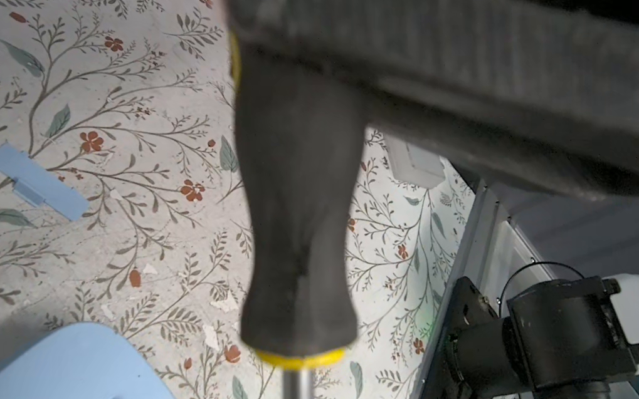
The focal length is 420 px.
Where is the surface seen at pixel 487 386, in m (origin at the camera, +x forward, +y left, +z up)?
(0.383, -0.148, -0.156)

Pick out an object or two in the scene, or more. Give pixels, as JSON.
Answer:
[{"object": "screwdriver", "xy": [298, 225]}]

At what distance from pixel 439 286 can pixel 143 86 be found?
1.132 ft

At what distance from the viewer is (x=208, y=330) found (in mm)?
272

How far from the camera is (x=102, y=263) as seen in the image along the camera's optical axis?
0.805 ft

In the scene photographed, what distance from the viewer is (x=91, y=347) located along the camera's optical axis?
7.49 inches

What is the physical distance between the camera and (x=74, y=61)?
0.951 ft

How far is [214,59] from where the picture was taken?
1.264 ft

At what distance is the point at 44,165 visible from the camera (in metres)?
0.247

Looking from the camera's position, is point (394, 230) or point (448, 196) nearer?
point (394, 230)

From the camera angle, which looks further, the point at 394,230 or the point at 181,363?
the point at 394,230

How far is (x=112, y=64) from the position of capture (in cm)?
30.9

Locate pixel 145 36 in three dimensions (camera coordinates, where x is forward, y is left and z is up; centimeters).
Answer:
(34.3, 14.5, 12.7)

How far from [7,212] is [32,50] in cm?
11.5

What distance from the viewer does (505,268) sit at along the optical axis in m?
0.580

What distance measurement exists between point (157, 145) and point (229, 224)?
0.252ft

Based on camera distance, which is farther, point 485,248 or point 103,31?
point 485,248

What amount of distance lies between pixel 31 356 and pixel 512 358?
1.149 feet
